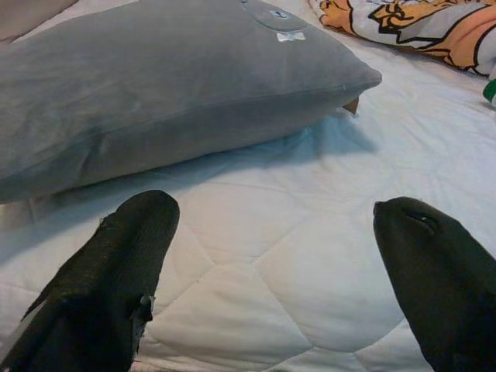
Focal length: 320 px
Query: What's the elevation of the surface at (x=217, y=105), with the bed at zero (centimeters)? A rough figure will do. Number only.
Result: 10
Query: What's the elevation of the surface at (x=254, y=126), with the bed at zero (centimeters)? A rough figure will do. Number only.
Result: 6
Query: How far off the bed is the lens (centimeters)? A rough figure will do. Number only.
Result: 28
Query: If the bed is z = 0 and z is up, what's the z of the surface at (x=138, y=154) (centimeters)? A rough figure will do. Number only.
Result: 6
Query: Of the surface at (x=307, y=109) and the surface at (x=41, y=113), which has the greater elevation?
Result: surface at (x=41, y=113)
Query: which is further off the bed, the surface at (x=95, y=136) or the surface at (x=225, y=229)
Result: surface at (x=95, y=136)
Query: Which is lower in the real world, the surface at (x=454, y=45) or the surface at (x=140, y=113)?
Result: surface at (x=454, y=45)
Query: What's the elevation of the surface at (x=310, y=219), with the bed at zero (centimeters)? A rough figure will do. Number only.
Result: 0
